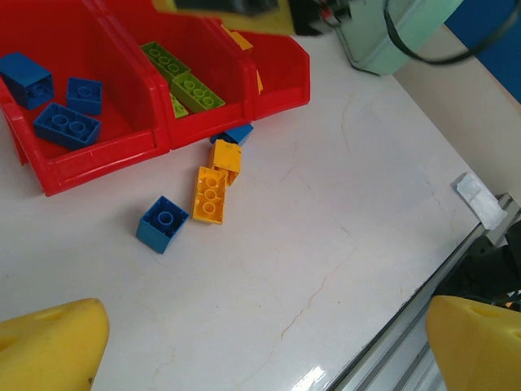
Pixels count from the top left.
Query: Sweeping sideways from the photo's centre, which direction gets you to the blue square @ <161, 224> before you hit the edge, right or left? Answer in JSON.
Result: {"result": "left"}
Query: If the robot's leftward approach in the camera view was meant to end in line with the orange square @ <226, 155>, which error did it make, stopped short or overshot? Answer in JSON.
Result: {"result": "stopped short"}
